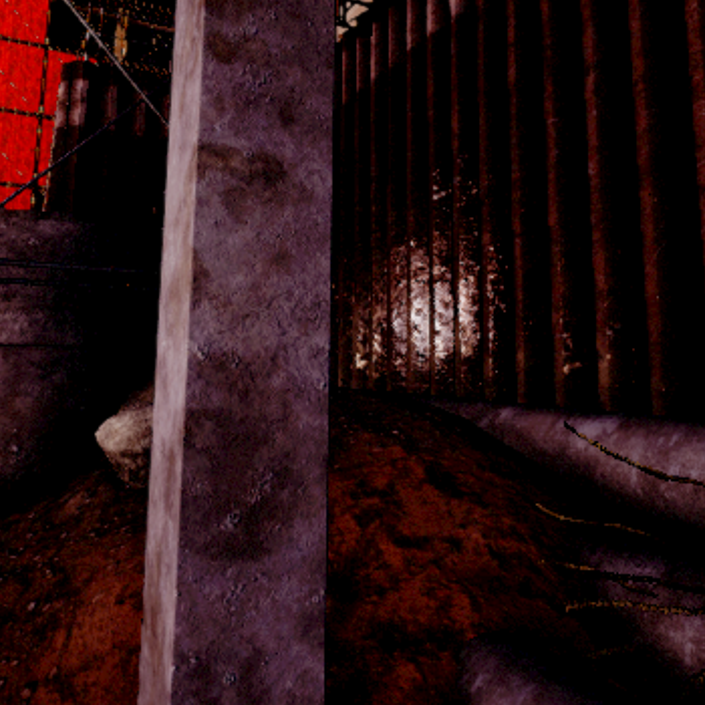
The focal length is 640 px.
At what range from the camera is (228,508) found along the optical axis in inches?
101

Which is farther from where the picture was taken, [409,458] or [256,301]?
[409,458]

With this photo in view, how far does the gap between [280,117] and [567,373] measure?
393 cm

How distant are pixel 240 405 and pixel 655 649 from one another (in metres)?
2.46

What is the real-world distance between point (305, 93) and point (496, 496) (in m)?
3.00

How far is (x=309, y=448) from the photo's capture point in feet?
8.90

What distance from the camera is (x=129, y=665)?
13.7 feet

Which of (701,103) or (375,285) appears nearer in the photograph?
(701,103)

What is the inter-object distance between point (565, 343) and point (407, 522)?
2.32m

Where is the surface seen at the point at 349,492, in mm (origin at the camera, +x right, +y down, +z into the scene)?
(-17, 978, 4844)

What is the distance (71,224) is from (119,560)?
4491mm

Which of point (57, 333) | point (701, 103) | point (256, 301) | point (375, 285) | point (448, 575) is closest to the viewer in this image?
point (256, 301)

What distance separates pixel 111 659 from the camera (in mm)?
4262

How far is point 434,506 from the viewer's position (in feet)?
14.7

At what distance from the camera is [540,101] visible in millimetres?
6063

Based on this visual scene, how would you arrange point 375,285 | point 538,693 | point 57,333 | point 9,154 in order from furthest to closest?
1. point 9,154
2. point 375,285
3. point 57,333
4. point 538,693

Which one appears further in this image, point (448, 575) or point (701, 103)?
point (701, 103)

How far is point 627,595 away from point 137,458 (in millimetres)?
3995

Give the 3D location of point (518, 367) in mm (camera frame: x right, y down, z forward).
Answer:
(1594, 116, 6220)

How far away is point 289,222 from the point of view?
2.67m

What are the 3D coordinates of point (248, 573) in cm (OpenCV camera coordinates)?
(-39, 82, 260)

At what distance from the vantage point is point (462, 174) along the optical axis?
23.1 feet

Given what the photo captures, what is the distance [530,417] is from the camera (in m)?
5.19
